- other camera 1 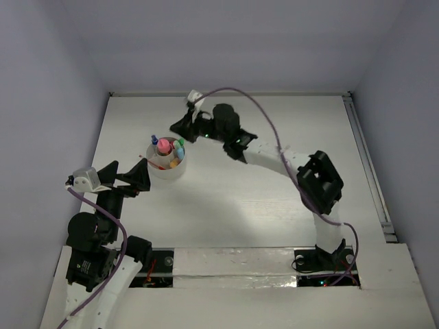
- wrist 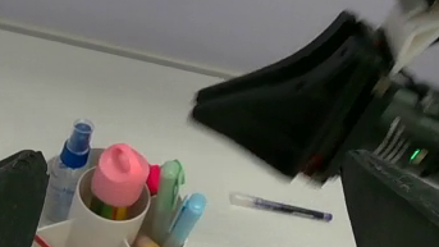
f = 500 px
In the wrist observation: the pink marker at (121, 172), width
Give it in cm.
4.0
